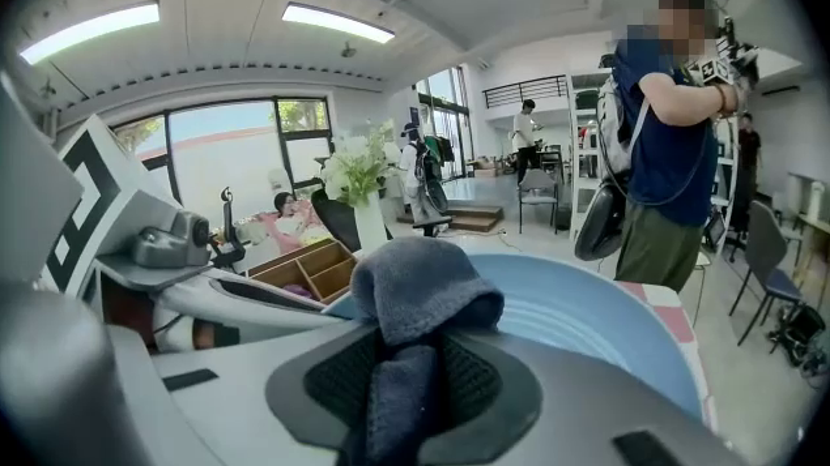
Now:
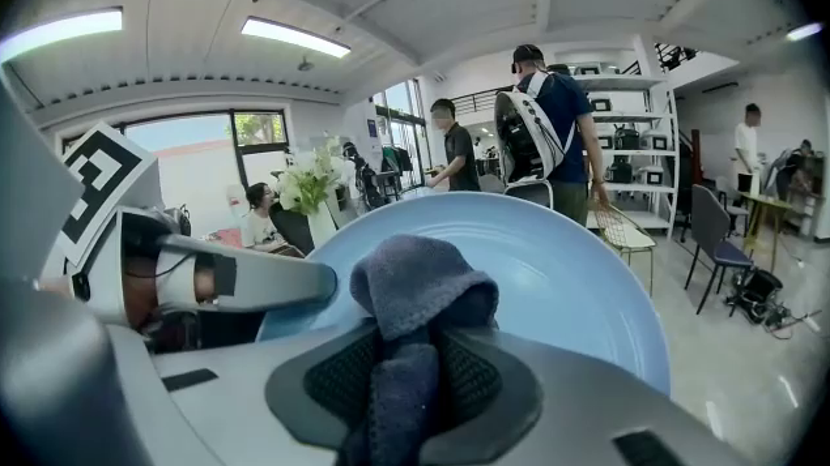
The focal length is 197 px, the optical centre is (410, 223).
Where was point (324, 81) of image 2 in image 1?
[367, 68]
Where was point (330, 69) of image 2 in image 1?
[373, 56]
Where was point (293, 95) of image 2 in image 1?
[336, 83]
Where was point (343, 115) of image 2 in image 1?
[385, 103]
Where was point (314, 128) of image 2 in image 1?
[357, 116]
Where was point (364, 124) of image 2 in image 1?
[406, 112]
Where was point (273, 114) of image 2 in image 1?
[316, 101]
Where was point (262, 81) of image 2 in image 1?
[304, 69]
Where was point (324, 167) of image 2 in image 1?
[375, 154]
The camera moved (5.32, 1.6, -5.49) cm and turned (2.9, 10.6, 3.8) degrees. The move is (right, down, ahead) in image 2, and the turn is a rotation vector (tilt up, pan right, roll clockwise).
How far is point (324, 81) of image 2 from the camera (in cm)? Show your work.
Match in image 1: (367, 68)
Lens distortion: too large to triangulate
Depth by eye ~ 308.0 cm
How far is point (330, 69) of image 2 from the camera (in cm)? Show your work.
Match in image 1: (373, 56)
Lens distortion: too large to triangulate
Depth by eye ~ 274.3 cm
